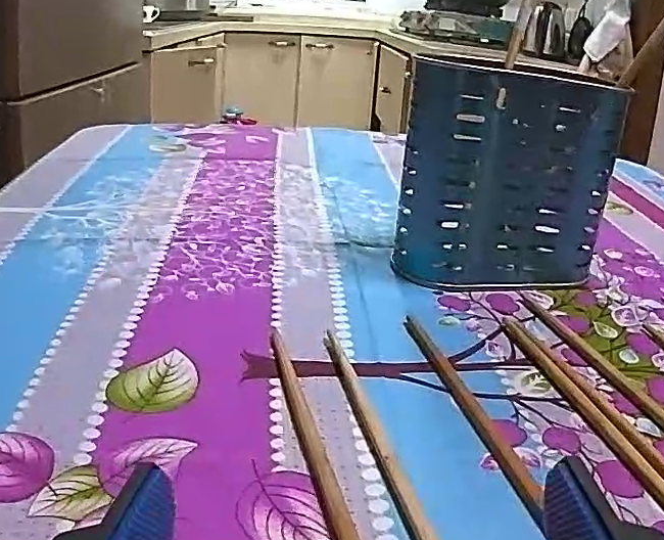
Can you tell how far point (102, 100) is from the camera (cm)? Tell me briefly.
About 108.7 cm from the camera.
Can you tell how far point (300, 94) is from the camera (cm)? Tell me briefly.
About 317.0 cm from the camera.
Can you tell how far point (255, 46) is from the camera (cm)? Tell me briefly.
About 307.1 cm from the camera.
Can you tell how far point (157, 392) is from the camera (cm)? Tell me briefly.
About 27.8 cm from the camera.
